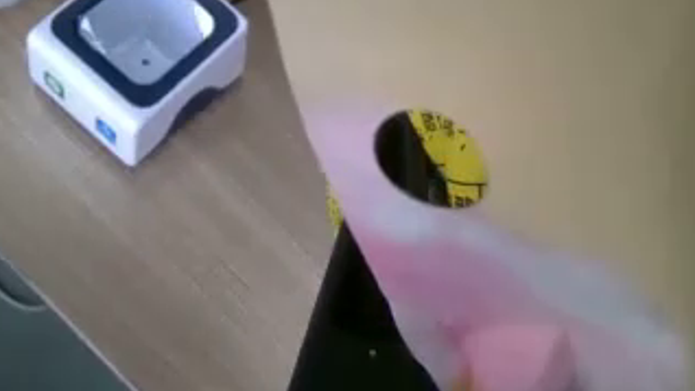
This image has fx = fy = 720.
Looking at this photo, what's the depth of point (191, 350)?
17.0 inches or so.
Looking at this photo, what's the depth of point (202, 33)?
16.8 inches or so.
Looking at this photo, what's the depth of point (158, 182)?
18.1 inches or so.
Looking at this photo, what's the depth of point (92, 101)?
16.1 inches or so.
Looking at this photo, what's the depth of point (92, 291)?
16.9 inches or so.
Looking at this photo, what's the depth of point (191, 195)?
18.2 inches or so.
